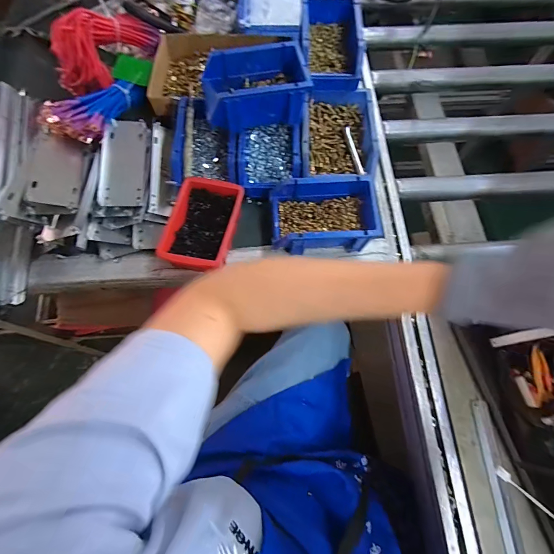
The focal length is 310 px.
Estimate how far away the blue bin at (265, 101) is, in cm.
48.8
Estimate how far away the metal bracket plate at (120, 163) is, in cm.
51.6
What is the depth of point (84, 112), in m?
0.515
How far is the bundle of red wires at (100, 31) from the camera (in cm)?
57.0
